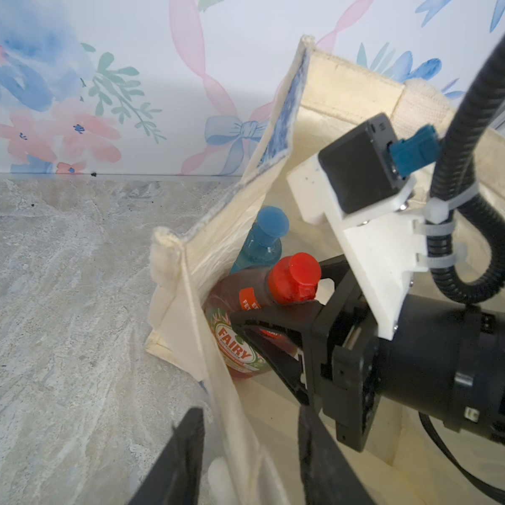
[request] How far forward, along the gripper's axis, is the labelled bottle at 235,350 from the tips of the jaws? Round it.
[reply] Approx. 14 cm.
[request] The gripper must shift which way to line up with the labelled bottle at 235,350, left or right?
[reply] My answer: left.
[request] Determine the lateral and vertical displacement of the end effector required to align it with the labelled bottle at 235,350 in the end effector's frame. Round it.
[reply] The gripper should go 2 cm left and 11 cm down.
